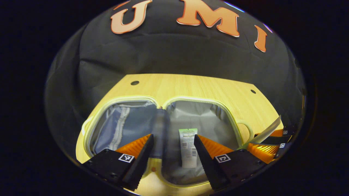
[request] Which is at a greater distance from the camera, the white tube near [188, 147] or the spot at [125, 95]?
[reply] spot at [125, 95]
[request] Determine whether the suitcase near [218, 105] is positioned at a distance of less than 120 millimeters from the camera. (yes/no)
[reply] no
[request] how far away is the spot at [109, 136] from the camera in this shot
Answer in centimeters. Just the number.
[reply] 20.2
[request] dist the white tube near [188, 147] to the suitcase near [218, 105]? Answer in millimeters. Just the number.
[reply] 197
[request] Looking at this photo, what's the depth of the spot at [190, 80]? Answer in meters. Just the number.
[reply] 0.553
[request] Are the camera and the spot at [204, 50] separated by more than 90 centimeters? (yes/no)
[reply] no
